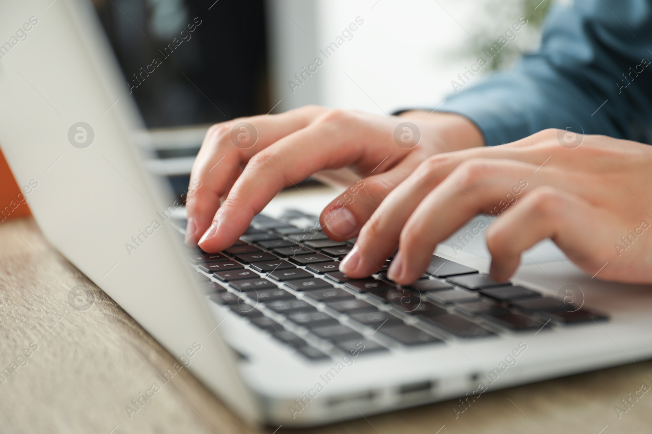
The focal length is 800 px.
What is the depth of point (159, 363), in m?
0.260
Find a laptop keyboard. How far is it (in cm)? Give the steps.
Pixel: (361, 308)
Edges: (198, 272), (606, 317)
Size in the image = sqrt((606 - 198)**2 + (317 - 272)**2) = 410 px
Physical size ~ 14.7 cm
Depth = focal length * physical size / size in the image = 800 * 14.7 / 410 = 28.7 cm
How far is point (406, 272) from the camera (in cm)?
30.6
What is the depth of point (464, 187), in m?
0.309
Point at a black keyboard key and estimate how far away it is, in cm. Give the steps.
Pixel: (409, 335)
Edges: (381, 329), (441, 341)
Size in the image = sqrt((441 - 381)**2 + (341 - 329)**2) = 61 px
Physical size ~ 2.0 cm
Depth = focal length * physical size / size in the image = 800 * 2.0 / 61 = 26.2 cm
